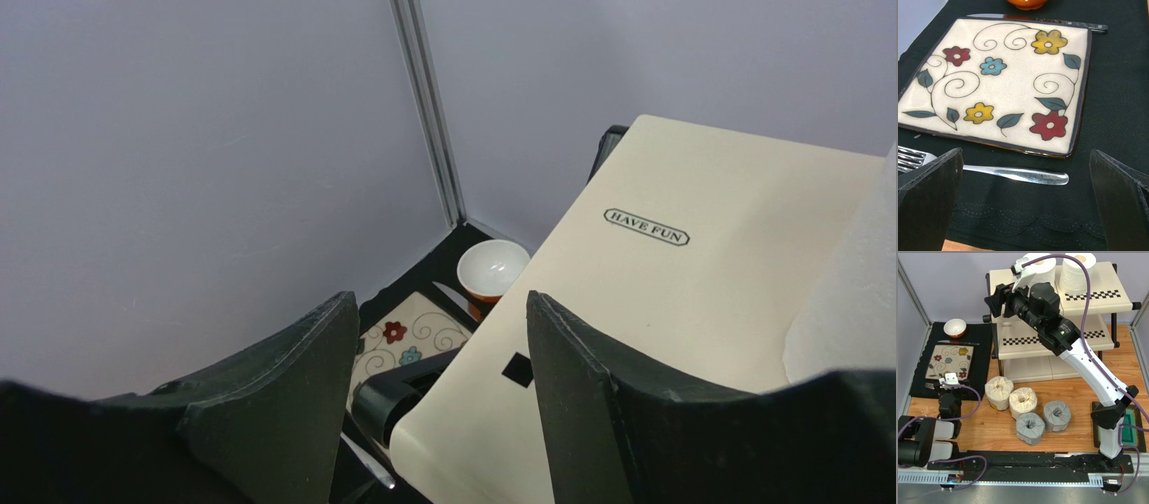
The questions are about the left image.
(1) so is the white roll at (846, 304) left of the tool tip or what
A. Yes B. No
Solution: B.
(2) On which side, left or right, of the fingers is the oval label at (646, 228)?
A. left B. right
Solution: B.
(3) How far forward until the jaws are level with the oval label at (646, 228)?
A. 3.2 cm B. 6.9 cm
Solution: B.
